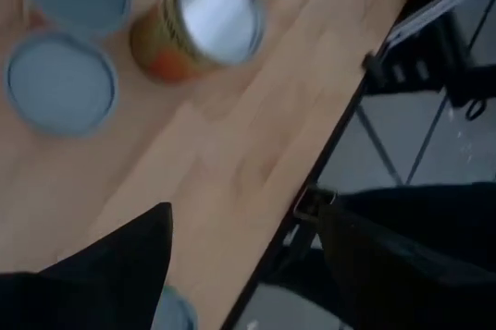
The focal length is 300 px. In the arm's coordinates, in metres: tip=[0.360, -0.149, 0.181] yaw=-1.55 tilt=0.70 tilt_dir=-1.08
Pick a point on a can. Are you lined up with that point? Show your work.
Can: pixel (196, 35)
Going straight down, the gripper lands at: (106, 180)
Gap right in the picture ≈ 0.028 m
Gap up in the picture ≈ 0.096 m
Picture right, in the arm's axes = (cos(yaw), sin(yaw)) = (cos(-1.55), sin(-1.55)) = (0.021, -1.000)
Picture up, in the arm's axes = (-sin(yaw), cos(yaw)) = (1.000, 0.021)
Move = gap right · picture right + gap up · picture up = 0.028 · (0.021, -1.000) + 0.096 · (1.000, 0.021) = (0.097, -0.026) m
New position = tip + move = (0.360, -0.149) + (0.097, -0.026) = (0.457, -0.175) m
Distance to move = √(0.097² + (-0.026)²) = 0.100 m
Lined up (within 0.02 m)? 0.100 ≥ 0.02, so no
